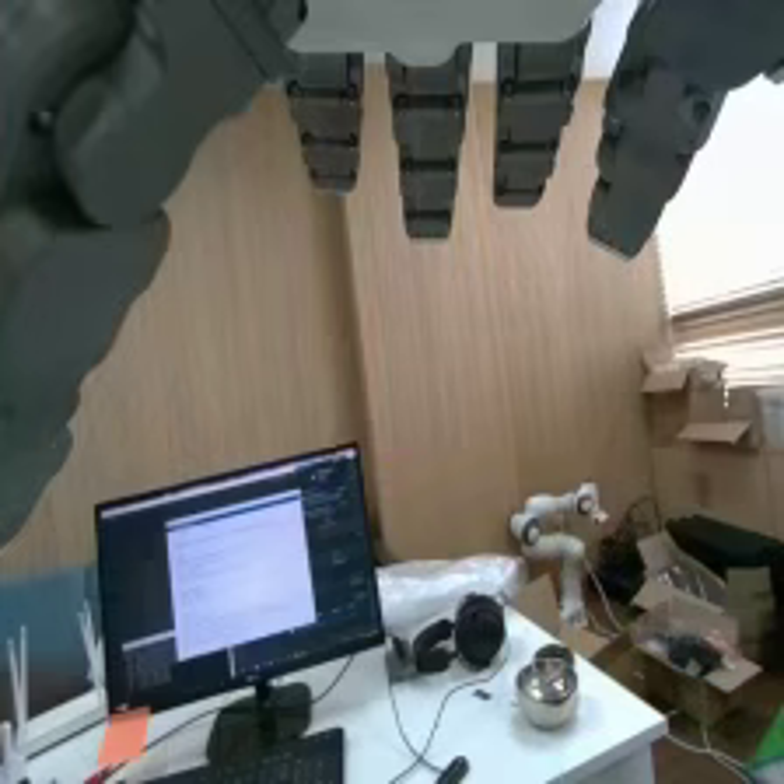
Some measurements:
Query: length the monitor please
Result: 532 mm
